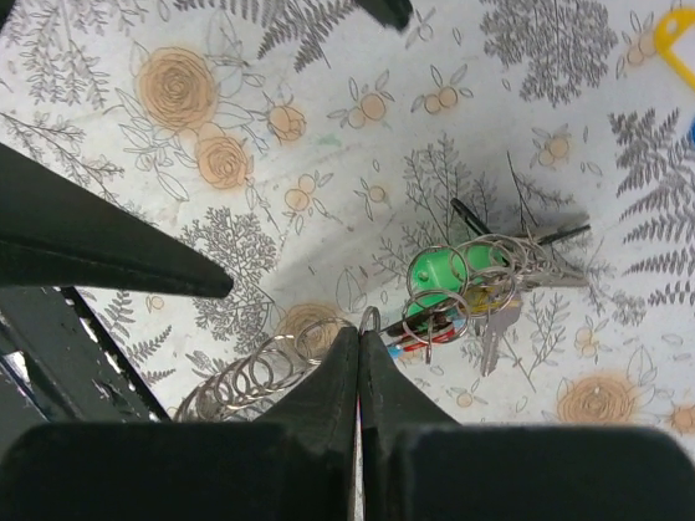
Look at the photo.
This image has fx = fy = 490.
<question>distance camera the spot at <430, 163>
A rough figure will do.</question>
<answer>From the viewpoint of this photo, the spot at <430, 163> is 25 centimeters away.</answer>
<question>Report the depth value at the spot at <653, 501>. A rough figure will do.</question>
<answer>The spot at <653, 501> sits 3 centimeters from the camera.</answer>
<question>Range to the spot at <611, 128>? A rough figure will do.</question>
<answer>Measured from the camera, the spot at <611, 128> is 24 centimeters away.</answer>
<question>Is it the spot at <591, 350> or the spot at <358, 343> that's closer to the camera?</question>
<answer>Of the two, the spot at <591, 350> and the spot at <358, 343>, the one nearest the camera is the spot at <358, 343>.</answer>
